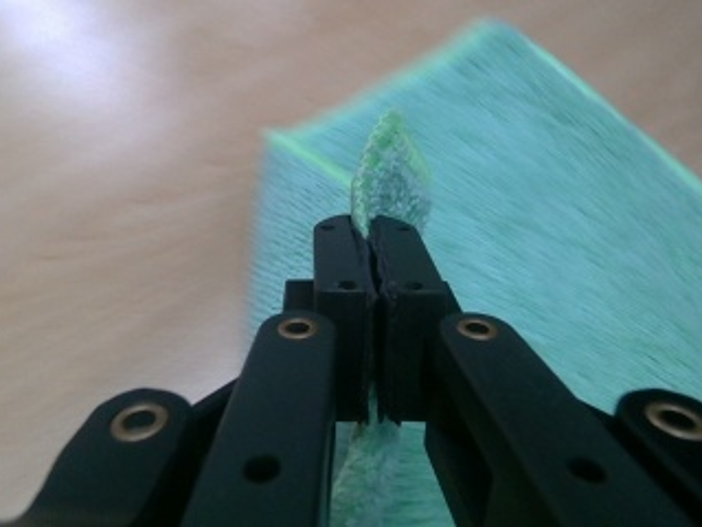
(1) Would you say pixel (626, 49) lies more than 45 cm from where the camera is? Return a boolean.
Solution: false
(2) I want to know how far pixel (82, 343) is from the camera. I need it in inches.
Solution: about 5.5 in
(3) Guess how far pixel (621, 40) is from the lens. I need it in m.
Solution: about 0.244 m
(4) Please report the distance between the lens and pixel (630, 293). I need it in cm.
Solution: about 16.6 cm
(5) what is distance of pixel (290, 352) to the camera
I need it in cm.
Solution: about 7.0 cm
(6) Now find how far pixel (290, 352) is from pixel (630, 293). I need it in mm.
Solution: about 142 mm
